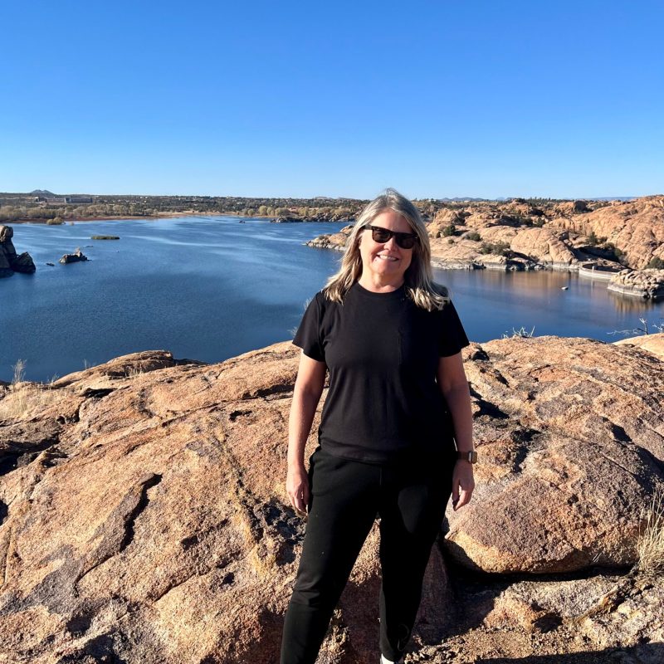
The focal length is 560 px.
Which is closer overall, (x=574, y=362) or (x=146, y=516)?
(x=146, y=516)

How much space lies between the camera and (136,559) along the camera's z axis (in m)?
2.60

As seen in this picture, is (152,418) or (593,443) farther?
(152,418)

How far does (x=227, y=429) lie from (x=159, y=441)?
42 centimetres

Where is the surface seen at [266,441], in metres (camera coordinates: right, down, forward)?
(-0.38, 0.64, 3.27)

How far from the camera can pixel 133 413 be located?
408 cm

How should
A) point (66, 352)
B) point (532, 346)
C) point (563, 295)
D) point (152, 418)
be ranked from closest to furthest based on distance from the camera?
point (152, 418), point (532, 346), point (66, 352), point (563, 295)

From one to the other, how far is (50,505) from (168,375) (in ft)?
6.32

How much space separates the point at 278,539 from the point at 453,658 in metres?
0.91

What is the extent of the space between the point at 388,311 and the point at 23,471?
274 cm

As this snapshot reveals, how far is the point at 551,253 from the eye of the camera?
49.4m

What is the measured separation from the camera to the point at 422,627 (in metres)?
2.51

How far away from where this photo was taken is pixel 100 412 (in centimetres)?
418

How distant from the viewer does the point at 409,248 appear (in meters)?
2.11

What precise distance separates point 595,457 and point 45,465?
327 centimetres

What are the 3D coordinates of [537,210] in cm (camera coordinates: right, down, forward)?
(2453, -1452, 6706)

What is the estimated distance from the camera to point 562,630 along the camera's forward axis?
2.48 meters

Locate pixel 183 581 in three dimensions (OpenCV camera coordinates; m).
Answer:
(-0.66, 1.11, 2.50)

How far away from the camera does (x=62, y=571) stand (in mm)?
2617

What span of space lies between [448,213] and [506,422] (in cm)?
6619

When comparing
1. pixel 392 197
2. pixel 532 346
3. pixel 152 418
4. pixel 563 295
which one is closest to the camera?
pixel 392 197

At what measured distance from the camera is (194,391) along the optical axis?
167 inches
